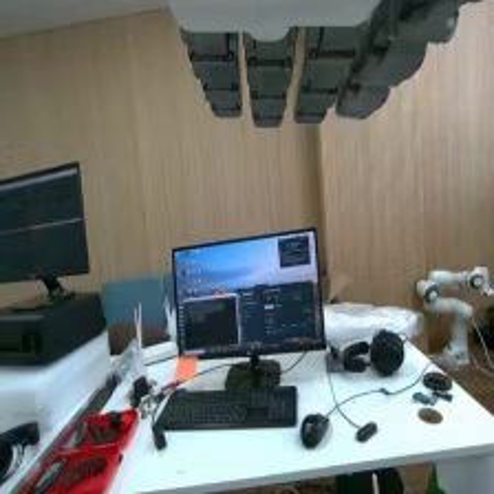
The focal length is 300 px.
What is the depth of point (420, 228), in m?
2.584
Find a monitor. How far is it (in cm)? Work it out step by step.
Position in the image: (252, 296)
Edges: (177, 310), (320, 299)
Size in pixels = √((320 − 177)² + (310 − 299)²) = 143 px
Real size ≈ 52.6 cm
Depth = focal length × real size ÷ size in pixels = 300 × 52.6 ÷ 143 = 110.3 cm
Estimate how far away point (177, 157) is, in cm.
274.2
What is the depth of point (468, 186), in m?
2.625
